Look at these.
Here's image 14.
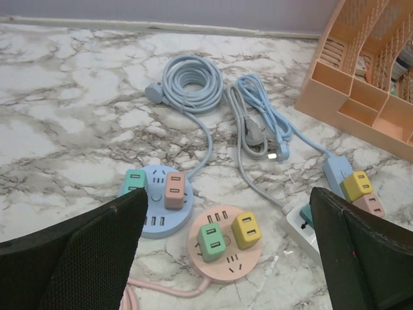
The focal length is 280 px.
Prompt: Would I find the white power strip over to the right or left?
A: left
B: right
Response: B: right

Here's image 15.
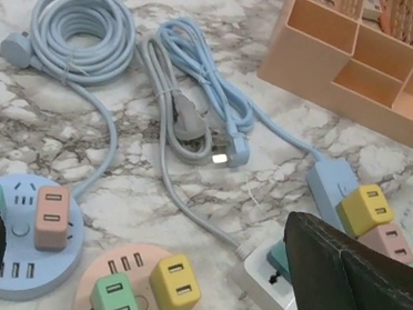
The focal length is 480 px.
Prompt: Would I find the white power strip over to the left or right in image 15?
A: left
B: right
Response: B: right

